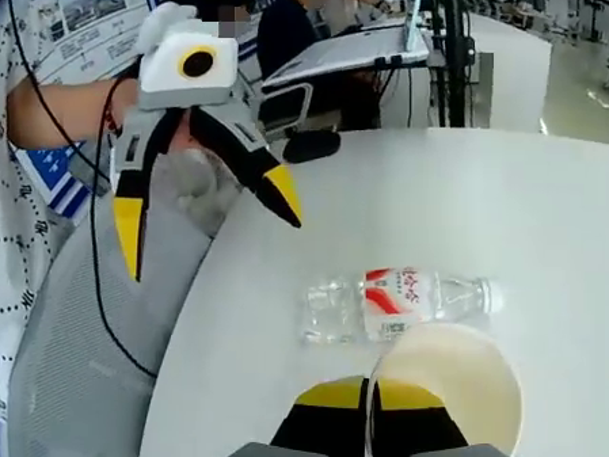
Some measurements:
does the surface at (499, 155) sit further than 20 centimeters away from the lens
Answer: yes
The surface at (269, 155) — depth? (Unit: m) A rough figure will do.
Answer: roughly 0.22 meters
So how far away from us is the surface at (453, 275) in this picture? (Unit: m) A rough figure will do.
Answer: roughly 0.25 meters
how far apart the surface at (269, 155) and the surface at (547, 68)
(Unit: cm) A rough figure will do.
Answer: roughly 192 centimeters
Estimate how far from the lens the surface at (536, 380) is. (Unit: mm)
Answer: roughly 153 millimeters
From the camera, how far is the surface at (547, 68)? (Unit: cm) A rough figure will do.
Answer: roughly 106 centimeters
